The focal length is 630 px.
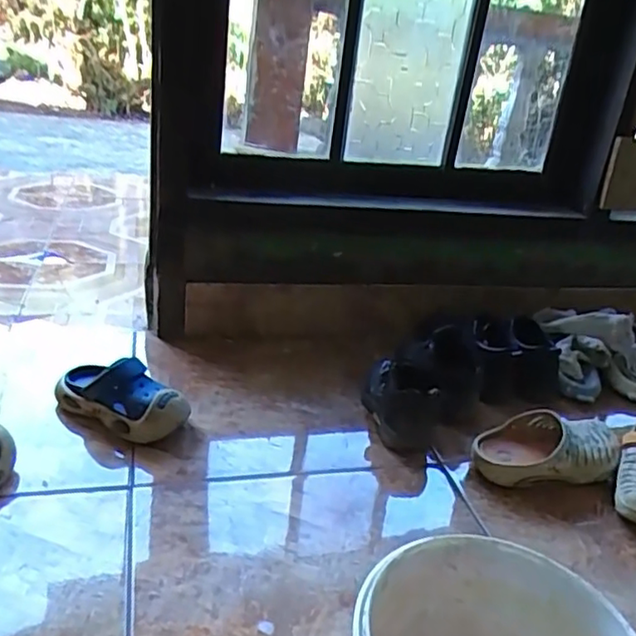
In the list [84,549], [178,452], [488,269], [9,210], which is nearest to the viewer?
[84,549]

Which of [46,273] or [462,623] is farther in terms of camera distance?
[46,273]

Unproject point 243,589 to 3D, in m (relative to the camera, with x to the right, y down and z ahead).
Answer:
(-0.075, 0.274, 0.633)

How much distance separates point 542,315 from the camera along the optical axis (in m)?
1.163

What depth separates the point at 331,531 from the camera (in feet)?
2.364

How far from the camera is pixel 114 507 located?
71.5cm

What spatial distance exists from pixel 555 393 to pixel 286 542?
1.944 feet

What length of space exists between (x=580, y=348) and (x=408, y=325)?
30.6 centimetres

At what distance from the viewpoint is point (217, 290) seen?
1062mm

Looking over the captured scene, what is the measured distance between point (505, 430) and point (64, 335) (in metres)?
0.818

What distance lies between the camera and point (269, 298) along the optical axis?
1087 millimetres

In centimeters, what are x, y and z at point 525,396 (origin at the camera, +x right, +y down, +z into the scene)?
(36.2, 13.6, 109.3)

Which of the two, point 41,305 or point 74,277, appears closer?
point 41,305

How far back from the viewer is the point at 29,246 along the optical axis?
151.0 cm

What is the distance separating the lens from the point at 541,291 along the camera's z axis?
1214 millimetres

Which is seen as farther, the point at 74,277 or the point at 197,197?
the point at 74,277

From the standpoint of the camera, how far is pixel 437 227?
1.163m

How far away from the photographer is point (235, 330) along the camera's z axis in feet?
3.579

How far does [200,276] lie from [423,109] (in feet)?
1.782

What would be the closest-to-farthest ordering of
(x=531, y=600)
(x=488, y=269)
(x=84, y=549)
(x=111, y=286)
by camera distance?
(x=531, y=600) < (x=84, y=549) < (x=488, y=269) < (x=111, y=286)

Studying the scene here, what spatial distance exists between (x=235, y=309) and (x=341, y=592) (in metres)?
0.550

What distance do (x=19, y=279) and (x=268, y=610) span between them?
1.002 meters

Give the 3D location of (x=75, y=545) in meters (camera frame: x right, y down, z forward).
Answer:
(-0.255, 0.238, 0.660)
